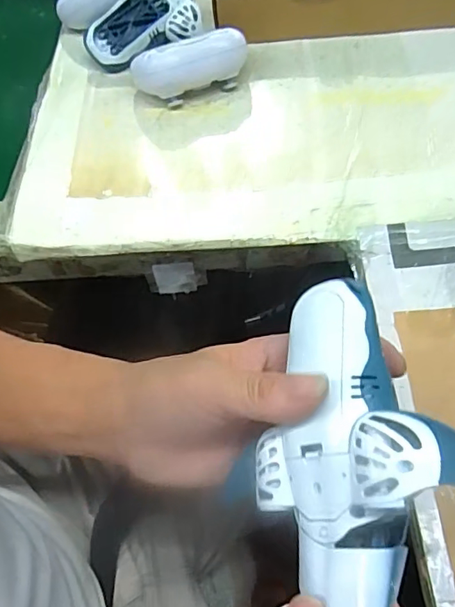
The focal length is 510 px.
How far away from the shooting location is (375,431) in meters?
0.211

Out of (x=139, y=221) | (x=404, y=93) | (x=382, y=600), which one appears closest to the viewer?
(x=382, y=600)

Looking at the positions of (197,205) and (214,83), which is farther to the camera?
(214,83)

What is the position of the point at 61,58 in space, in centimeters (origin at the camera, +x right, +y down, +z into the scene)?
(-17.5, -26.3, 57.1)

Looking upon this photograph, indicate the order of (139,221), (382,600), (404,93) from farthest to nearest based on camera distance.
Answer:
(404,93)
(139,221)
(382,600)

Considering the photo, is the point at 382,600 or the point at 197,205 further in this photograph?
the point at 197,205

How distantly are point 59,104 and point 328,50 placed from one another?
0.291 meters

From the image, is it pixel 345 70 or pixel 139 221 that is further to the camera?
pixel 345 70

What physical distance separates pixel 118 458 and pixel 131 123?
13.43 inches

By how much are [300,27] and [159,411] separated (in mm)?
465

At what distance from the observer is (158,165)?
46.6 cm

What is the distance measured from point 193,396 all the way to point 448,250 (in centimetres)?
25.8

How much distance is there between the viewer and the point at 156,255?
1.411 ft

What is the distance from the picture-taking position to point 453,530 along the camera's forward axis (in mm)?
299

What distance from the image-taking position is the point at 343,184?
1.433ft

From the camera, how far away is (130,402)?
0.909ft

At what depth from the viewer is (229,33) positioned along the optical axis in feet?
1.582

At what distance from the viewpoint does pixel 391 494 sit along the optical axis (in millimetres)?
200

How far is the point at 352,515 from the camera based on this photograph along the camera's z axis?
0.212 m

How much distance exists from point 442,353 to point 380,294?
0.063 metres

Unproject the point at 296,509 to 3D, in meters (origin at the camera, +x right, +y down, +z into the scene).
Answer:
(0.033, 0.094, 0.232)

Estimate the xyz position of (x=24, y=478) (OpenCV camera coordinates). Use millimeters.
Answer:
(-176, 156, 469)

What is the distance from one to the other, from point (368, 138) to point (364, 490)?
35.4 centimetres
